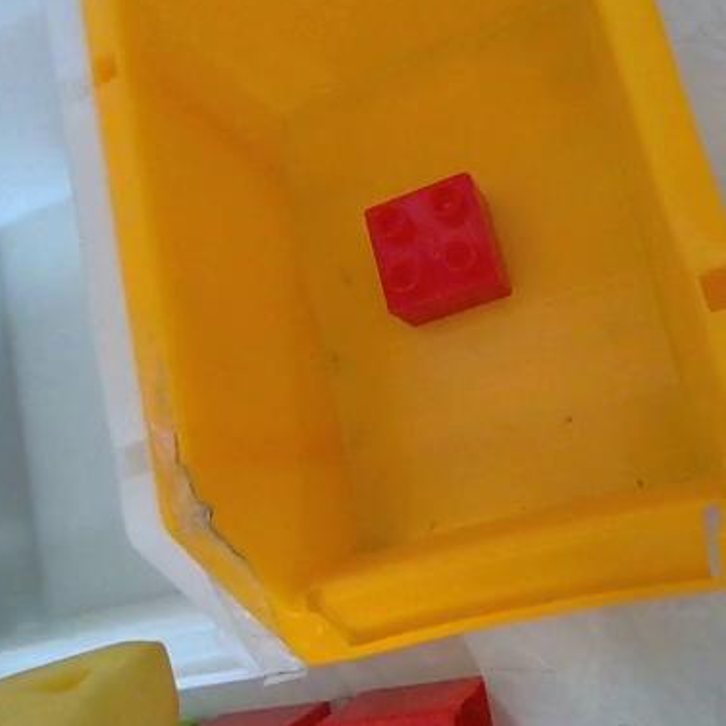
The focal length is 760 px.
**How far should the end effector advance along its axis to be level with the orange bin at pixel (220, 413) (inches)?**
3.2in along the approach axis.

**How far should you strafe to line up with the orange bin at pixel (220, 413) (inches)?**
From here, 2.0in left.

